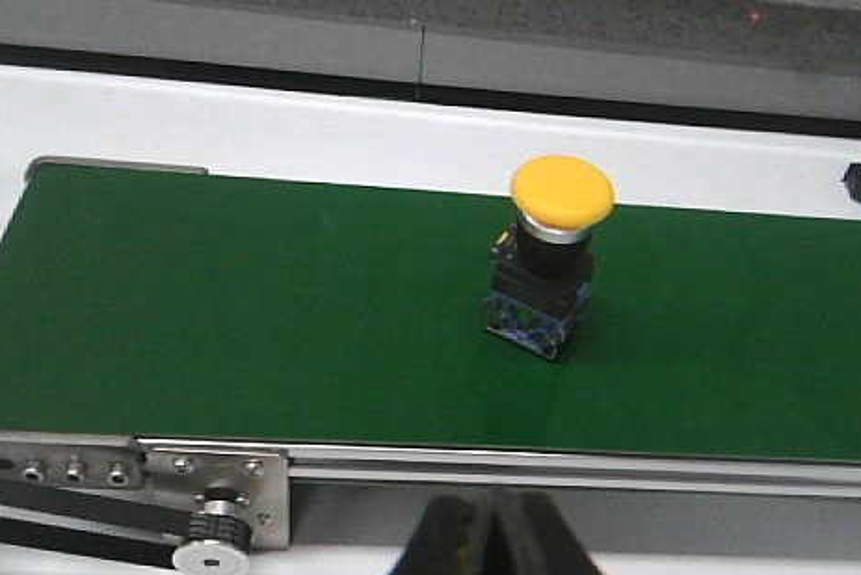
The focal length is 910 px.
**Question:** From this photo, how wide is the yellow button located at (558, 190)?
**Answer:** 3.6 centimeters

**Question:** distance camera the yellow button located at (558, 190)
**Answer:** 32.2 centimeters

